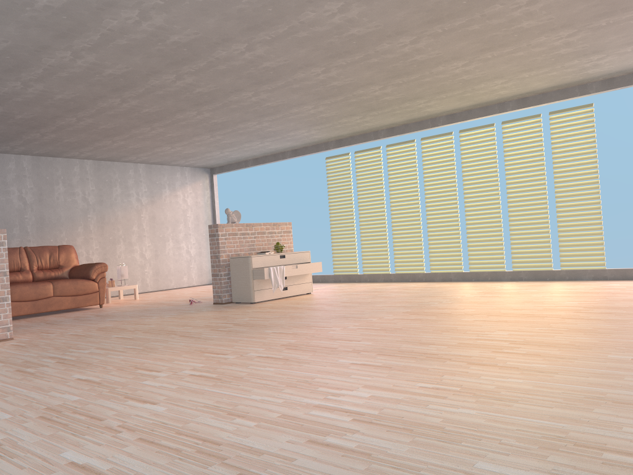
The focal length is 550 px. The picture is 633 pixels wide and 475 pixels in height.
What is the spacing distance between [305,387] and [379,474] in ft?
3.60

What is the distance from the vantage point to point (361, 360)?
325 centimetres

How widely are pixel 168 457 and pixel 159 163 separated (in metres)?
9.33

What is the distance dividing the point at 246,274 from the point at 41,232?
4.20 metres

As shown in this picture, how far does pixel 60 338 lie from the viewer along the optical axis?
5.10m

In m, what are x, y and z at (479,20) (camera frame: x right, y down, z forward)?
(1.36, -1.81, 4.57)

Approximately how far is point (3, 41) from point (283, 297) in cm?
434

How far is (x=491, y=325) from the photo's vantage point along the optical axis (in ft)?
13.5

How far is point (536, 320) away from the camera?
4.23m

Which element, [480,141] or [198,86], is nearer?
[198,86]

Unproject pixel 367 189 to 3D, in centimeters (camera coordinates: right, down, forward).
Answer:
(85, -80, 914)

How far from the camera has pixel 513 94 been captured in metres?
7.15

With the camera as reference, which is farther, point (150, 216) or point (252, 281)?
point (150, 216)

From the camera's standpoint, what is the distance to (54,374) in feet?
11.4

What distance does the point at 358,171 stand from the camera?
9.24m

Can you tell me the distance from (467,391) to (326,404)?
2.09 feet

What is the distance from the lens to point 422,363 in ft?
10.0

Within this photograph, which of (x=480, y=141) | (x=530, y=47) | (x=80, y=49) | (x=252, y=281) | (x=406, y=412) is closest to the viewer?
(x=406, y=412)

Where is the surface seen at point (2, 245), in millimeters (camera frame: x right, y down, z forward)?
(-2972, 79, 5193)

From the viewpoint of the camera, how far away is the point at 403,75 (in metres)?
5.97

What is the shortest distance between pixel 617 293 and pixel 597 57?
8.19 feet

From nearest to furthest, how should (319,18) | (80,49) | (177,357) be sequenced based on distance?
(177,357) → (319,18) → (80,49)

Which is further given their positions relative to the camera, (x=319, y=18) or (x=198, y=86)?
(x=198, y=86)
